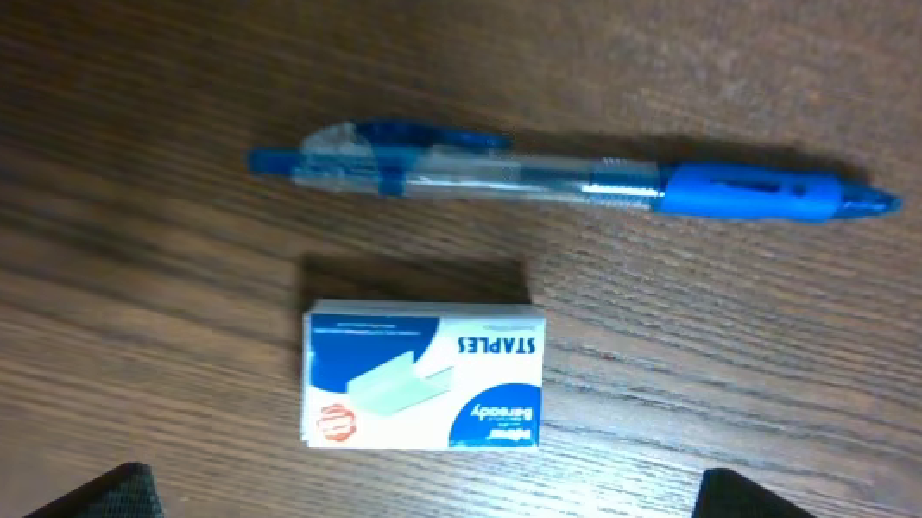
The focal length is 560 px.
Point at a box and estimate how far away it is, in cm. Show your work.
Location: (420, 368)
Edge pixels: (305, 373), (541, 378)
Size in the image = sqrt((541 - 305)^2 + (378 - 373)^2) = 236 px
Actual size: about 5.2 cm
Depth = focal length * actual size / size in the image = 560 * 5.2 / 236 = 12.3 cm
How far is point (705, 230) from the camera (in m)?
0.134
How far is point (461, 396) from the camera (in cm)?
12.3
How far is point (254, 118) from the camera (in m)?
0.126
